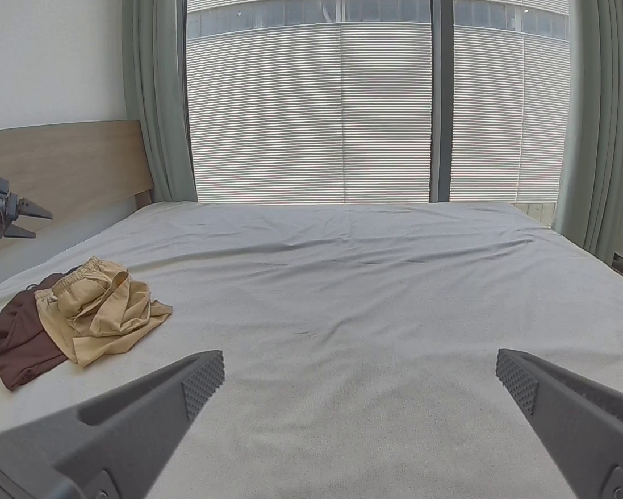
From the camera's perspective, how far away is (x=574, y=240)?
1244 mm

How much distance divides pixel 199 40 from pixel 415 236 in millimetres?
1571

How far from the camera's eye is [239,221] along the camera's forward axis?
1.265 m

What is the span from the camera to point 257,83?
143.8 centimetres

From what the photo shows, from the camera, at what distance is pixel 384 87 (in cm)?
135.6

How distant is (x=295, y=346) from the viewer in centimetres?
54.7

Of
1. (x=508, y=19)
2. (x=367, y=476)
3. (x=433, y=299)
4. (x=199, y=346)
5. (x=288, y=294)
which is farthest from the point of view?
(x=508, y=19)

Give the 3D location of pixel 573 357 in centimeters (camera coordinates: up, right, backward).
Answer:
(-21.0, 44.4, -38.2)

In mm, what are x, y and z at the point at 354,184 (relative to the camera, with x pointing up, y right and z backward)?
(356, 232, -1579)

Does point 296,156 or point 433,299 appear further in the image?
point 296,156

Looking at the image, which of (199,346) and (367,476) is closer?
(367,476)

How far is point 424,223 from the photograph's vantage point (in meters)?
1.107

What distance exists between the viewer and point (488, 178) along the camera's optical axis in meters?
1.344

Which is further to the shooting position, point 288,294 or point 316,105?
point 316,105

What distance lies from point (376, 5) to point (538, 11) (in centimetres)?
90.3

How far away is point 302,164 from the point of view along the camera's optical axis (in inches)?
61.91

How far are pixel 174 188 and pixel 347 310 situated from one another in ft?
4.417

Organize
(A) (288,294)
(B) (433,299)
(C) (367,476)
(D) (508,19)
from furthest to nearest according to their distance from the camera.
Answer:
1. (D) (508,19)
2. (A) (288,294)
3. (B) (433,299)
4. (C) (367,476)

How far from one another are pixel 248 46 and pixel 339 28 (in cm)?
50.7

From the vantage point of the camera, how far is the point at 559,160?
48.09 inches

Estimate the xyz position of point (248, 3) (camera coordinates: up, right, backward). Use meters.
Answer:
(1.312, -0.398, -1.272)

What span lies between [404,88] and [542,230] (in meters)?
0.982

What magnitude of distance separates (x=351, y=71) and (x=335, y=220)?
31.97 inches
